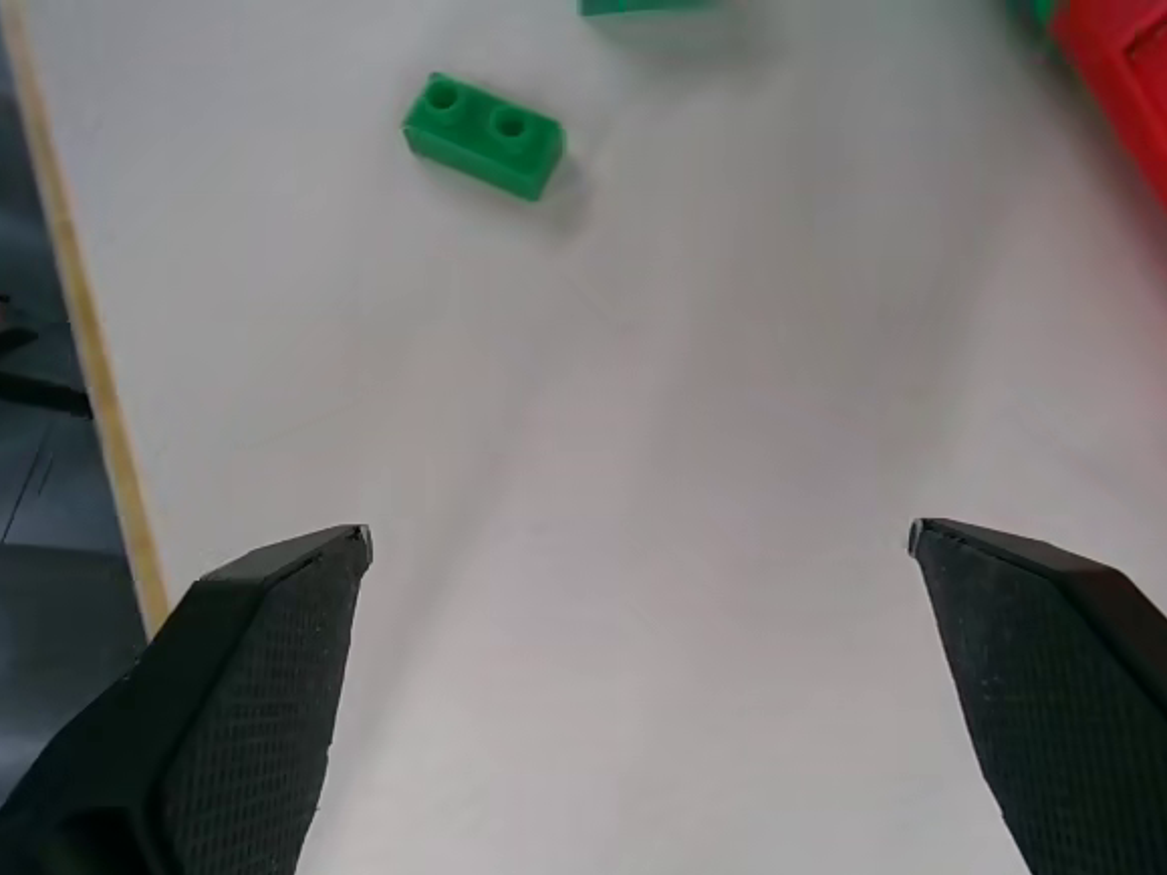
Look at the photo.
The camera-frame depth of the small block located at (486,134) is 18 centimetres.
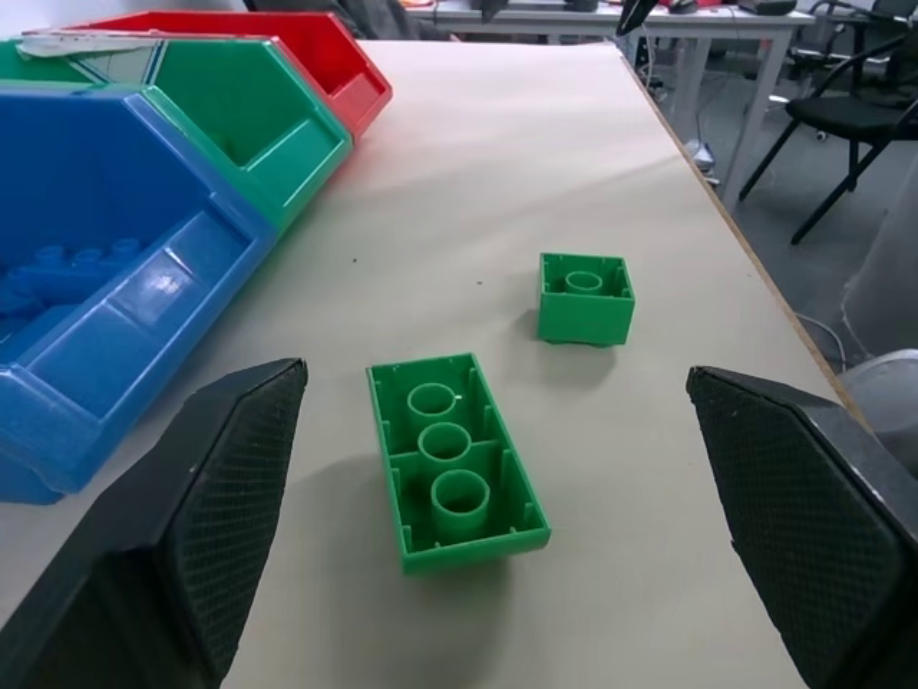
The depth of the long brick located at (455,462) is 13 centimetres.
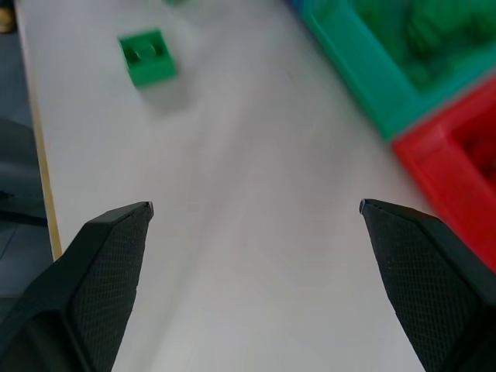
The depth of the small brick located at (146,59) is 23 centimetres.
